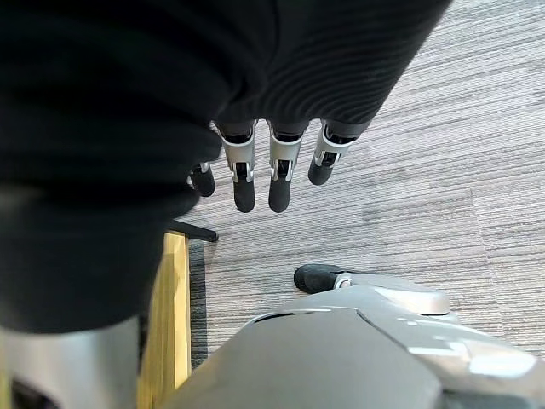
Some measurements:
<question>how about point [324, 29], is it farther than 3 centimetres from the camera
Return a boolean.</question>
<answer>True</answer>
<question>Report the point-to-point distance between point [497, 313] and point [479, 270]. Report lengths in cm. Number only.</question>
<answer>7.6</answer>
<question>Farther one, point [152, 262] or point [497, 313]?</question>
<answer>point [497, 313]</answer>
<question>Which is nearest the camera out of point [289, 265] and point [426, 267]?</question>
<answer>point [426, 267]</answer>
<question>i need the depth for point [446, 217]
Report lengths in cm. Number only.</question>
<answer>48.3</answer>
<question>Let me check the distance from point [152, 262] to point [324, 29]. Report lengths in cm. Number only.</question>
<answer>5.5</answer>
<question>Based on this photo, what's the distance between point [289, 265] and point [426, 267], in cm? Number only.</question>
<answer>26.4</answer>
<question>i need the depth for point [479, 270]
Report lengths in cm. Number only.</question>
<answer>45.4</answer>
